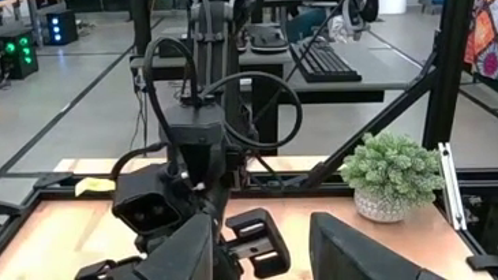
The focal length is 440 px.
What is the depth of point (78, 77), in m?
4.739
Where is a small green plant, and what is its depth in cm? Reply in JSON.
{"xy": [393, 168], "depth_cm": 67.1}
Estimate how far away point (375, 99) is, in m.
1.234
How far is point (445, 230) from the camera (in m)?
0.708
